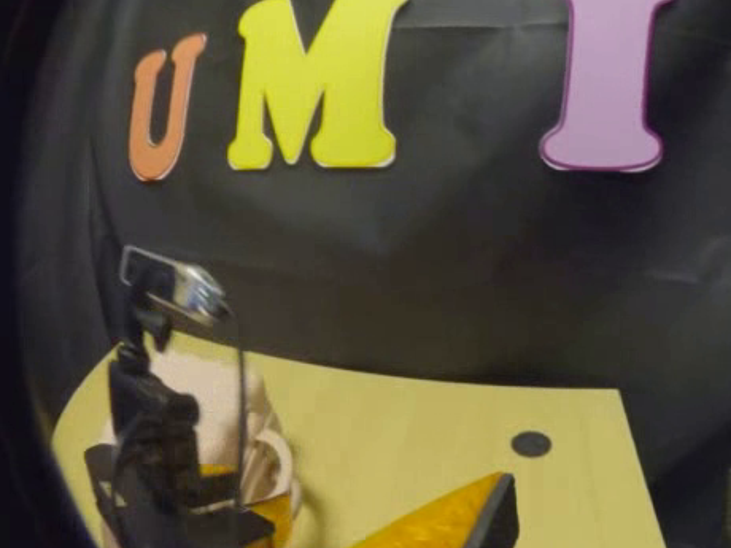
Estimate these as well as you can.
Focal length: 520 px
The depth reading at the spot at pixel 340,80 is 75.7 centimetres.
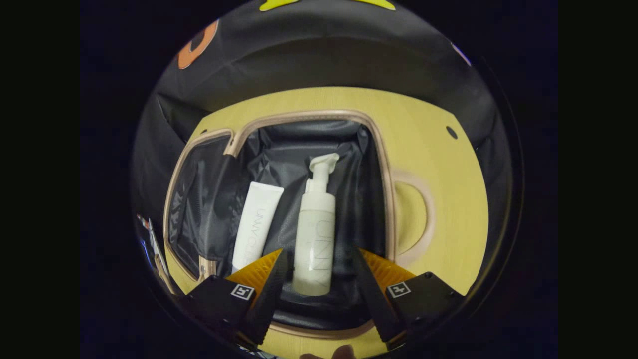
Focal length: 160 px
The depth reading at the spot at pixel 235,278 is 9.1 centimetres.
